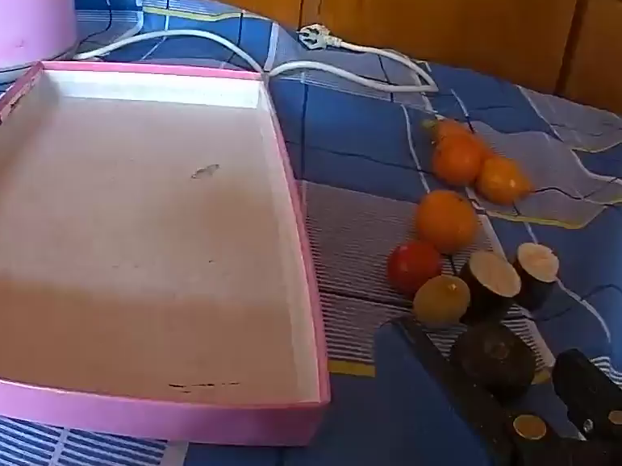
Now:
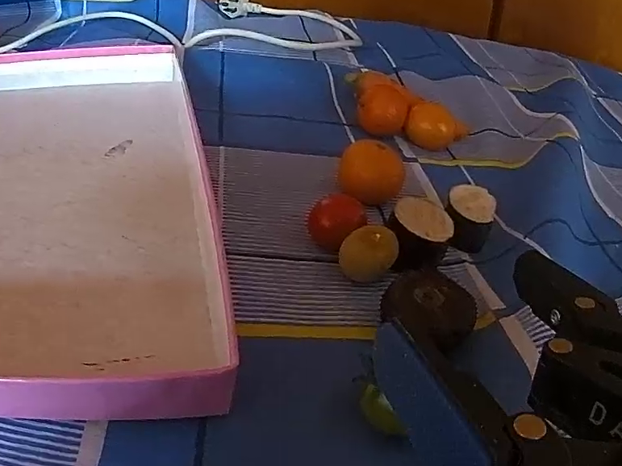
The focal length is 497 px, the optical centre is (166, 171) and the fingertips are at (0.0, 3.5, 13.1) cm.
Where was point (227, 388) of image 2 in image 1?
[313, 422]
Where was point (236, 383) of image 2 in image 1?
[323, 418]
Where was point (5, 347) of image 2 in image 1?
[90, 359]
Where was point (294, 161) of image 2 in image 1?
[373, 203]
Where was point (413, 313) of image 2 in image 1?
[480, 362]
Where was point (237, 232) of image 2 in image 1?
[319, 269]
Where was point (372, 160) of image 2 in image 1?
[449, 210]
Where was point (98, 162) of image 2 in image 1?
[185, 182]
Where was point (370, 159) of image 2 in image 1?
[448, 209]
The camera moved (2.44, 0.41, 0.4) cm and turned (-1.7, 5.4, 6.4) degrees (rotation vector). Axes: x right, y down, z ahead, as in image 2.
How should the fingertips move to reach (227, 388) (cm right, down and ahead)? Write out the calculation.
In image 1: (313, 422)
Lens distortion: too large to triangulate
Depth by eye: about 14.6 cm
Right of the camera: about 2.0 cm
Down from the camera: about 6.9 cm
From the fingertips = (right, down, depth) - fingertips = (2.0, 6.9, 14.6) - (0.0, 3.5, 13.1) = (2.0, 3.4, 1.5) cm
Would the fingertips close on that exact spot? no
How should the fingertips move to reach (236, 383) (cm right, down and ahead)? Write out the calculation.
In image 1: (323, 418)
Lens distortion: too large to triangulate
Depth by eye: about 17.0 cm
Right of the camera: about 2.6 cm
Down from the camera: about 7.8 cm
From the fingertips = (right, down, depth) - fingertips = (2.6, 7.8, 17.0) - (0.0, 3.5, 13.1) = (2.6, 4.3, 3.9) cm
Would the fingertips close on that exact spot? no
